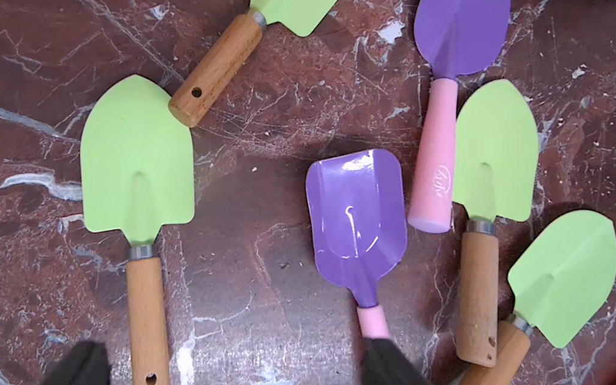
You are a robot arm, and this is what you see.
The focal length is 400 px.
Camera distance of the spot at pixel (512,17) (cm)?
33.9 centimetres
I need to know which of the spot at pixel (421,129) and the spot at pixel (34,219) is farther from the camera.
The spot at pixel (421,129)
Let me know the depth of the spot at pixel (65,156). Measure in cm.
24.7 centimetres
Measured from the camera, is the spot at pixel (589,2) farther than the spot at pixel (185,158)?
Yes
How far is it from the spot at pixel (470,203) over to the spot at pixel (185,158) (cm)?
21.2 centimetres
